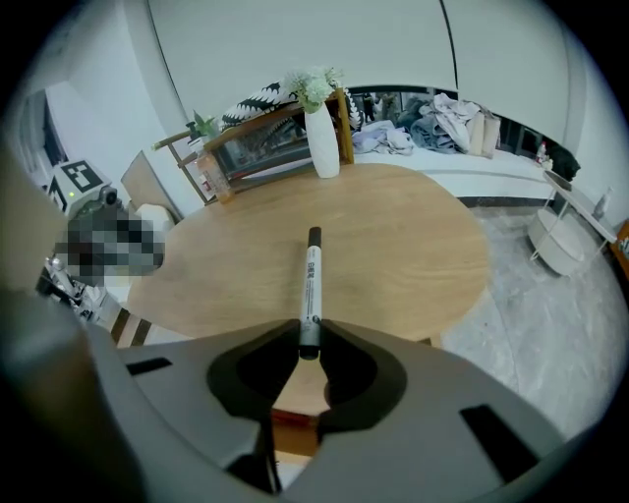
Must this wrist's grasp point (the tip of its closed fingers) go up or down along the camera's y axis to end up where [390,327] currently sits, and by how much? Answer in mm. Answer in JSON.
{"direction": "down", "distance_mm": 23}

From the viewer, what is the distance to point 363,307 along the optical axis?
14.4 cm

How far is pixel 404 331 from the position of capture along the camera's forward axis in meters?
0.12

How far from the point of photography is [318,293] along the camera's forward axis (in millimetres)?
122

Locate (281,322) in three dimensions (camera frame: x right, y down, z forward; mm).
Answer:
(-20, 52, 96)

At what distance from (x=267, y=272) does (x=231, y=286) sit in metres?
0.06

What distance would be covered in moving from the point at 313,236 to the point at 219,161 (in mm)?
1352

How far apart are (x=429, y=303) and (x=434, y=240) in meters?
0.10

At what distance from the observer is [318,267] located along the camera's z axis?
137 millimetres

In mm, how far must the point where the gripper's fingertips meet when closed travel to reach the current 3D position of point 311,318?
7

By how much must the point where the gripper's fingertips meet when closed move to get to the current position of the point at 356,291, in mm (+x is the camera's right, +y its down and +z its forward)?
(58, -5, 52)

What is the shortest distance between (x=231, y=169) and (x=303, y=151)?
692 millimetres

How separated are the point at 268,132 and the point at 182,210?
39.78 inches

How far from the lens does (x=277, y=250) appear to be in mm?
238

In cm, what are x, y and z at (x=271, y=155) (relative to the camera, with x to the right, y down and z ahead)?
(-29.6, -70.9, 100.4)

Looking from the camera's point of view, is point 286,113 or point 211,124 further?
point 211,124

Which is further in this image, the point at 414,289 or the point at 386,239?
the point at 386,239

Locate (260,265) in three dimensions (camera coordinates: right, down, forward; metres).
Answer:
(-0.078, 0.027, 0.224)

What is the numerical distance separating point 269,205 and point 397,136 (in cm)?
78.0

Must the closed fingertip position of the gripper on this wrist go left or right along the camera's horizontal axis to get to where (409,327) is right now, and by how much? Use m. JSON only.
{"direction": "right", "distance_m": 0.101}

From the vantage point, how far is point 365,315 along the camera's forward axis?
0.14 m

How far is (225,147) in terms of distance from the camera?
3.555ft

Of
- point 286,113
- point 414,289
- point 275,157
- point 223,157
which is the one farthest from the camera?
point 223,157

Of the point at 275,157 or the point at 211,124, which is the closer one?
the point at 211,124

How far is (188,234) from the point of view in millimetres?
419

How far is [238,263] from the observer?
241 mm

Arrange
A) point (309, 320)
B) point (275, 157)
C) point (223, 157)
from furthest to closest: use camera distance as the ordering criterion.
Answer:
point (223, 157)
point (275, 157)
point (309, 320)
